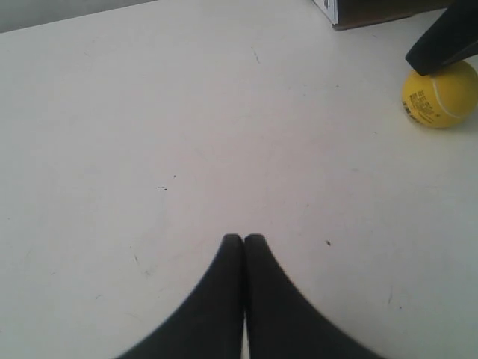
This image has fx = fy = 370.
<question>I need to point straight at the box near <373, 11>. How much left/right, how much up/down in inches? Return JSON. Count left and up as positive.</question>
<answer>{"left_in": -6.4, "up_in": 3.4}</answer>
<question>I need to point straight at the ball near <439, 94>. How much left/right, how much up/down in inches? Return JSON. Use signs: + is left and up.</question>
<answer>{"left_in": -6.1, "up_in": 0.8}</answer>
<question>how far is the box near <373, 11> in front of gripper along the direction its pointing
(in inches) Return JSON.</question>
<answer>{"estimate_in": 15.0}</answer>
